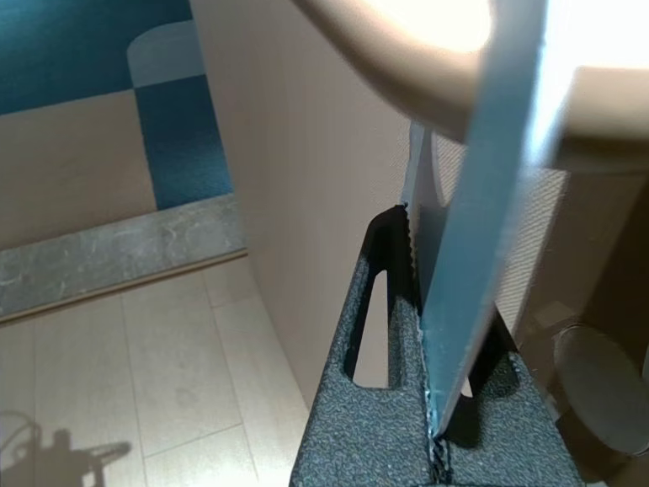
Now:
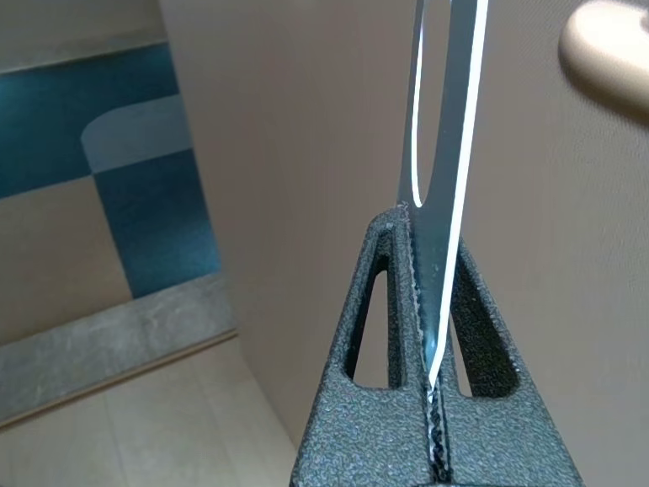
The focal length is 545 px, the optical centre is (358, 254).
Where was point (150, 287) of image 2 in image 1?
[174, 201]
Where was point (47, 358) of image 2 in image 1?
[73, 258]
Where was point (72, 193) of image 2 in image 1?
[112, 105]
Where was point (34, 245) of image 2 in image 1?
[73, 152]
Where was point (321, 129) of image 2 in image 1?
[265, 26]
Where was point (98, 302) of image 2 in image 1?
[125, 210]
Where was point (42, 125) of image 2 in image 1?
[91, 37]
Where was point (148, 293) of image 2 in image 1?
[171, 206]
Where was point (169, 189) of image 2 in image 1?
[204, 109]
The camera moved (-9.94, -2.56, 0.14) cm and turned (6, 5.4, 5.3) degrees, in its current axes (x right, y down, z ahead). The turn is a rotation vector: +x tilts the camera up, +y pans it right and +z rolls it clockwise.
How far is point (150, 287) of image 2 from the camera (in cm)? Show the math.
Match in image 1: (174, 201)
Lens distortion: small
With the camera's turn undone = (174, 201) rotated by (-6, -5.4, -5.3) degrees = (114, 278)
Parallax in x = 114 - 150 = -36 px
Pixels from centre = 114 - 358 = -244 px
Depth = (focal length × move right - pixels from centre × move ahead) / parallax = (545 × (-9.94) - (-244) × 0.14) / (-36) = (-5417.3 - (-34.16)) / (-36) = -5383.14 / (-36) = 149.5 cm
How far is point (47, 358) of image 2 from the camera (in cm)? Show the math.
Match in image 1: (73, 258)
Lens distortion: small
With the camera's turn undone = (73, 258) rotated by (-6, -5.4, -5.3) degrees = (5, 348)
Parallax in x = 5 - 47 = -42 px
Pixels from centre = 5 - 358 = -353 px
Depth = (focal length × move right - pixels from centre × move ahead) / parallax = (545 × (-9.94) - (-353) × 0.14) / (-42) = (-5417.3 - (-49.42)) / (-42) = -5367.88 / (-42) = 127.8 cm
